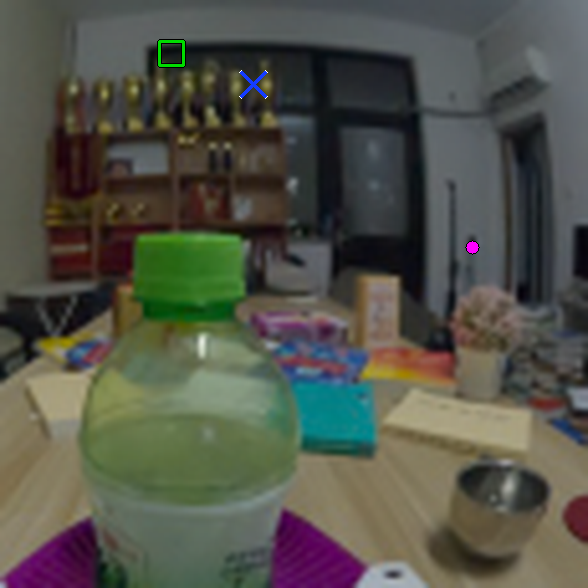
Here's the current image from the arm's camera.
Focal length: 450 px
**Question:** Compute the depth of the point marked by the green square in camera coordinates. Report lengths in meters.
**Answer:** Approximately 3.15 m.

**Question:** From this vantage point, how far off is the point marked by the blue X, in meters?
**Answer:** Estimated at 3.29 m.

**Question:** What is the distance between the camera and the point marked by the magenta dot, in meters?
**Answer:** Somewhere near 3.43 m.

